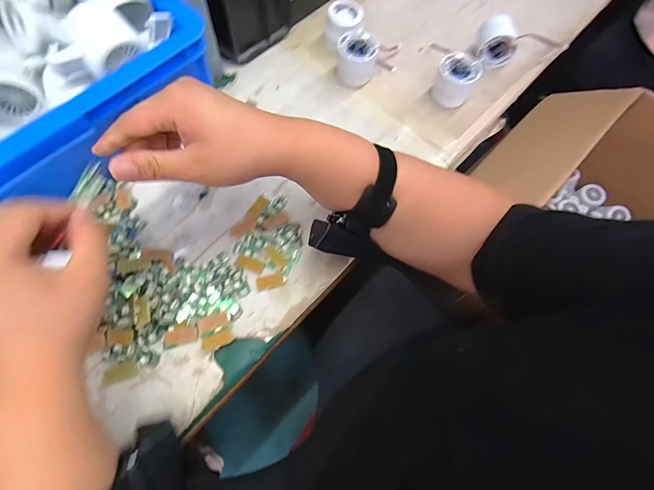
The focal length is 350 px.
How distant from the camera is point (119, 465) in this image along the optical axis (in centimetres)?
26.9

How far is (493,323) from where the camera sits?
311 millimetres

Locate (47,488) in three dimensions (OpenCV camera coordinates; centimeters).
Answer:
(-17.8, 15.6, 22.2)

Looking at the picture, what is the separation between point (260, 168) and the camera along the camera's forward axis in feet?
0.936

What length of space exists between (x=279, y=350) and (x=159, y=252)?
0.738 meters

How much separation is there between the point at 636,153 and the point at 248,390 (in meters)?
1.149

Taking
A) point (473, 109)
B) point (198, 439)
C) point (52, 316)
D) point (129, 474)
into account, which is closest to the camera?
point (52, 316)

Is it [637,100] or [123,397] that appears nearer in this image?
[123,397]

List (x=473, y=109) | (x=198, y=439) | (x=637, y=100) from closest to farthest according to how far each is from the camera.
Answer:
(x=473, y=109) → (x=637, y=100) → (x=198, y=439)

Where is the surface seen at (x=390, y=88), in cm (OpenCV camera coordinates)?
(9.2, -22.6, 50.2)

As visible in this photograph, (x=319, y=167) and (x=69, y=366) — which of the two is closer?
(x=69, y=366)

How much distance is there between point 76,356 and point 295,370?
87.5cm

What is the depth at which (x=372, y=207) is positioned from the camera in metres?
0.330

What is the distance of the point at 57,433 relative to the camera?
0.228 metres

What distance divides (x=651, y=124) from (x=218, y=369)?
96.5 cm

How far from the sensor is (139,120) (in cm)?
26.2

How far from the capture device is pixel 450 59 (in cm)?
46.4

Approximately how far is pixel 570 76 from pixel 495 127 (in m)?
0.734

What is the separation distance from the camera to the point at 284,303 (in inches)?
14.79

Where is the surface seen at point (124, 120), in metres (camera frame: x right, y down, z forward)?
(-0.154, -0.095, 0.265)

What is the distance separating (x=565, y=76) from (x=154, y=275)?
1.233 metres

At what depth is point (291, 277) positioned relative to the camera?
0.387 meters

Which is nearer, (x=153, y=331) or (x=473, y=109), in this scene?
(x=153, y=331)
